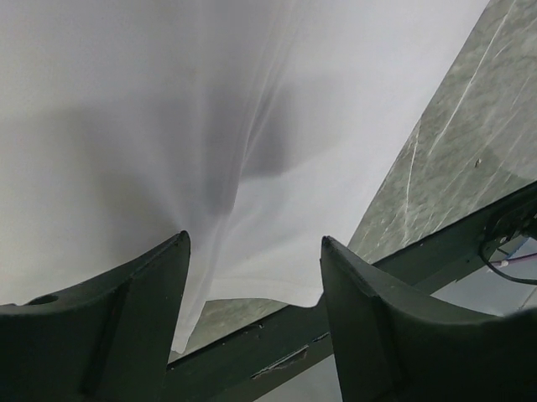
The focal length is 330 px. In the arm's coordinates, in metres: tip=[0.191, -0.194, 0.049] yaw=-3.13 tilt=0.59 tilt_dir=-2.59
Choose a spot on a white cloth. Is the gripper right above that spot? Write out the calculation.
White cloth: at (247, 125)
Going straight down, the gripper lands at: (219, 198)
Gap right in the picture ≈ 0.017 m
Gap up in the picture ≈ 0.039 m
Picture right, in the arm's axes = (cos(yaw), sin(yaw)) = (cos(-3.13), sin(-3.13)) = (-1.000, -0.012)
Picture up, in the arm's axes = (-sin(yaw), cos(yaw)) = (0.012, -1.000)
Move = gap right · picture right + gap up · picture up = 0.017 · (-1.000, -0.012) + 0.039 · (0.012, -1.000) = (-0.017, -0.039) m
New position = tip + move = (0.191, -0.194) + (-0.017, -0.039) = (0.174, -0.233) m
Length of the move = √((-0.017)² + (-0.039)²) = 0.043 m
Lined up (within 0.02 m)? 0.043 ≥ 0.02, so no
